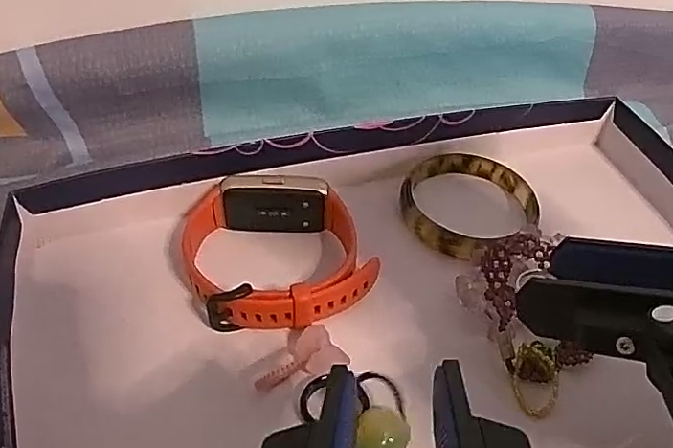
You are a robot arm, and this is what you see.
teleop here, will the orange watch fit between the pads at 10 cm open? (yes/no) Answer: Yes.
Between the orange watch at pixel (243,204) and the pink clip at pixel (307,350), what's the distance? Answer: 6.6 cm.
Camera distance of the orange watch? Answer: 22.5 cm.
